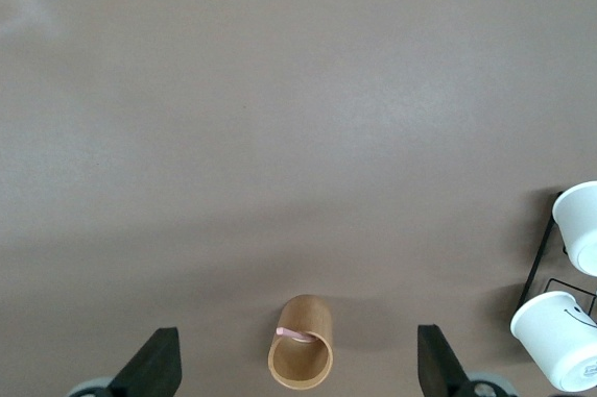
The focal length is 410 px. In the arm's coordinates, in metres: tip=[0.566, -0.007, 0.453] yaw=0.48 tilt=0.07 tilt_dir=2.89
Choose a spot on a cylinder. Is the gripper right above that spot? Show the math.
Cylinder: at (300, 364)
Where the gripper would land: (331, 201)
Gap right in the image ≈ -0.047 m
Gap up in the image ≈ -0.220 m
Image right, in the arm's axes = (cos(yaw), sin(yaw)) = (cos(0.48), sin(0.48)) = (0.887, 0.462)
Image up, in the arm's axes = (-sin(yaw), cos(yaw)) = (-0.462, 0.887)
Move = gap right × image right + gap up × image up = -0.047 × (0.887, 0.462) + (-0.220) × (-0.462, 0.887) = (0.060, -0.217) m
Goal = tip + move = (0.566, -0.007) + (0.060, -0.217) = (0.626, -0.224) m
Distance to move = √(0.060² + (-0.217)²) = 0.225 m
Lined up (within 0.02 m)? 0.225 ≥ 0.02, so no
